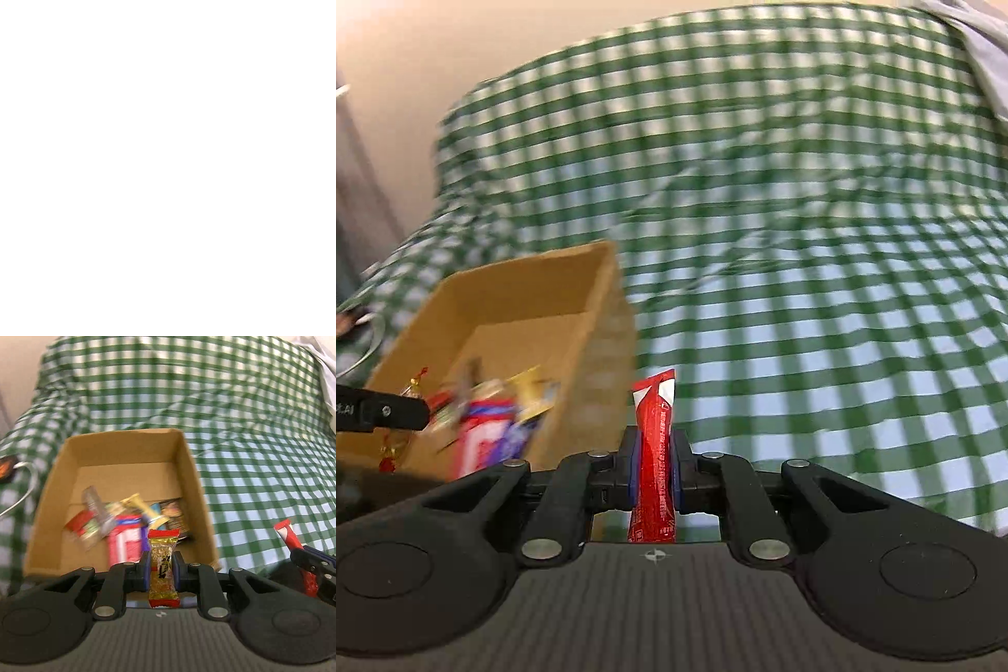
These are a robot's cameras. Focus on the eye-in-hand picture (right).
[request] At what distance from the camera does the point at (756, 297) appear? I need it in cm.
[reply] That's 52.0 cm.
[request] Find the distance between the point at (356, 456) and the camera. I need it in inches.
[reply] It's roughly 11.9 in from the lens.
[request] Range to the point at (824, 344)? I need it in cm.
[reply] About 42.7 cm.
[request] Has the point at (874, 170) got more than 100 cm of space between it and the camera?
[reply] No
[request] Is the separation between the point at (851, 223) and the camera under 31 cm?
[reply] No
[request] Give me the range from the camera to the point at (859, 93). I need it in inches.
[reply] 21.9 in from the camera.
